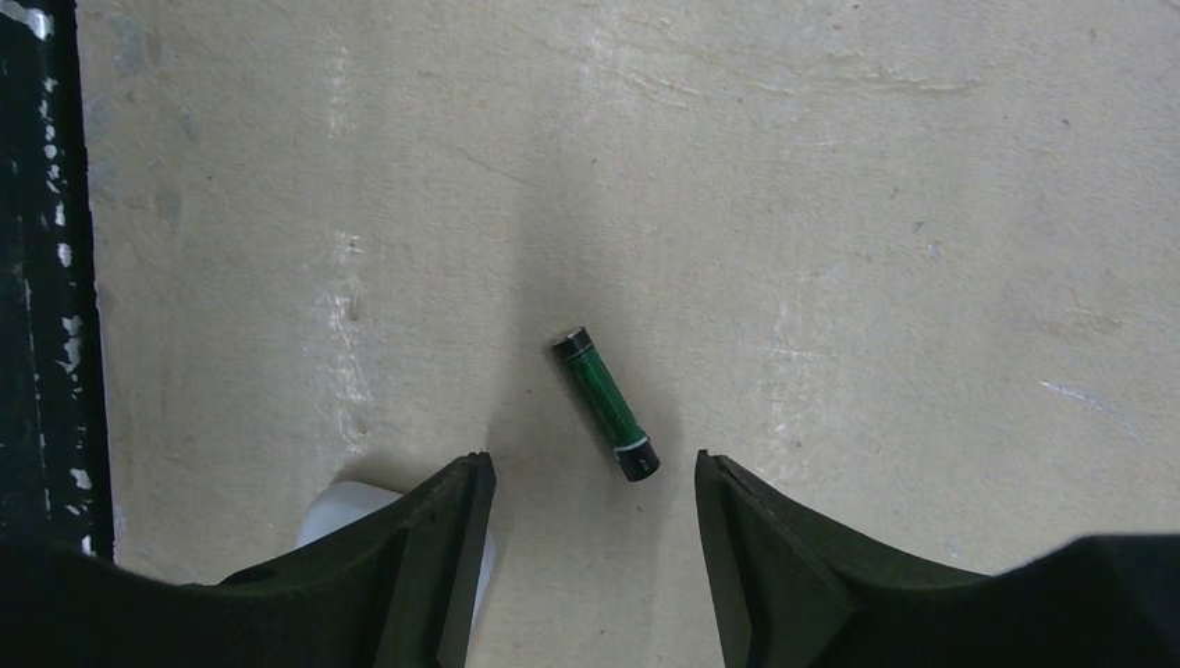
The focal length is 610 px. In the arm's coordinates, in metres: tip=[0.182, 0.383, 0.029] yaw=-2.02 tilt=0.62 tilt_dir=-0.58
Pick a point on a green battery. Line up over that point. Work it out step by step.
Green battery: at (575, 351)
Where the gripper would land: (588, 426)
Gap right in the image: about -0.003 m
Gap up in the image: about 0.023 m
Image right, in the arm's axes = (cos(yaw), sin(yaw)) = (cos(-2.02), sin(-2.02)) = (-0.434, -0.901)
Image up, in the arm's axes = (-sin(yaw), cos(yaw)) = (0.901, -0.434)
Move = gap right * image right + gap up * image up = -0.003 * (-0.434, -0.901) + 0.023 * (0.901, -0.434) = (0.022, -0.007) m
New position = tip + move = (0.182, 0.383) + (0.022, -0.007) = (0.204, 0.376) m
Distance to move = sqrt(0.022^2 + (-0.007)^2) = 0.023 m
Lined up before the move (within 0.02 m)? 0.023 >= 0.02, so no
